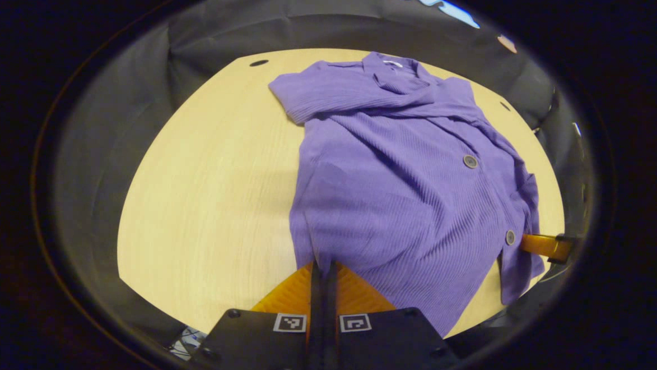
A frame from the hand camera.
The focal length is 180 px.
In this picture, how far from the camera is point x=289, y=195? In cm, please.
16.9
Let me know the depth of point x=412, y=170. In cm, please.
16.4
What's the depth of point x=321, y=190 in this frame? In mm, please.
159
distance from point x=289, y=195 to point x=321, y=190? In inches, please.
1.3
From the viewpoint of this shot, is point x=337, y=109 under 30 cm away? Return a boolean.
True
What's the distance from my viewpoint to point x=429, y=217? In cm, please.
14.4
